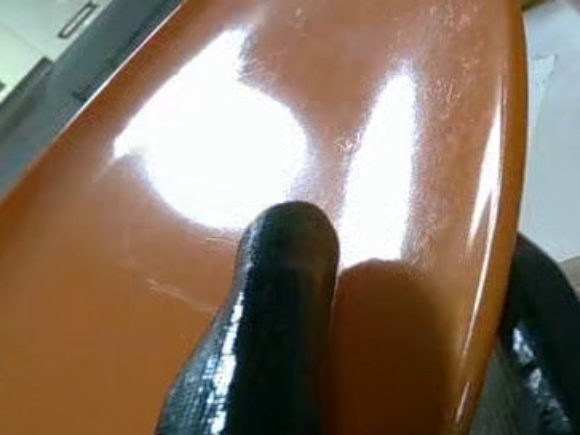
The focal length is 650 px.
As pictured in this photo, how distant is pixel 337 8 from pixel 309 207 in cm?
7.5

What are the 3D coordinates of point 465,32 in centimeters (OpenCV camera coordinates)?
(2.9, -3.1, 10.5)

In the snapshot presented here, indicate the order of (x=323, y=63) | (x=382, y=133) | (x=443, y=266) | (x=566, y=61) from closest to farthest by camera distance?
(x=443, y=266), (x=382, y=133), (x=323, y=63), (x=566, y=61)

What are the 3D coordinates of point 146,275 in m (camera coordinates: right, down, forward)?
(-0.036, 0.015, 0.166)

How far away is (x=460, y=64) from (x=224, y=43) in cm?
11.6

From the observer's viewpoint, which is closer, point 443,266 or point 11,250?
point 443,266

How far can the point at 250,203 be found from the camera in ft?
0.480

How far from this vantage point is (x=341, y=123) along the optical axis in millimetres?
132

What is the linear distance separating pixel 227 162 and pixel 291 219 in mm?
77

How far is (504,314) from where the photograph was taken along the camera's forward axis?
71 mm

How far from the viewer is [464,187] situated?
0.090m

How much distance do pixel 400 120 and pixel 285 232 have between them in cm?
4.1

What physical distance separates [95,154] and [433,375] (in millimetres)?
194

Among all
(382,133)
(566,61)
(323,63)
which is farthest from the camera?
(566,61)

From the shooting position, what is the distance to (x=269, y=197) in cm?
14.2

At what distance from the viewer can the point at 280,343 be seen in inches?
2.56

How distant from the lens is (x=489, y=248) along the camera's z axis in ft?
0.251

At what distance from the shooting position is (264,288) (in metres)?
0.072

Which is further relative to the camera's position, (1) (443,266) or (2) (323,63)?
(2) (323,63)

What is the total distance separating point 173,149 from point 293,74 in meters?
0.053

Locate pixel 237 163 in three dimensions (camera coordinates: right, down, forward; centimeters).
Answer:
(-1.3, -1.3, 16.0)

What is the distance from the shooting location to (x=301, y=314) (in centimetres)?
6.9

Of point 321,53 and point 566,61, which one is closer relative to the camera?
point 321,53
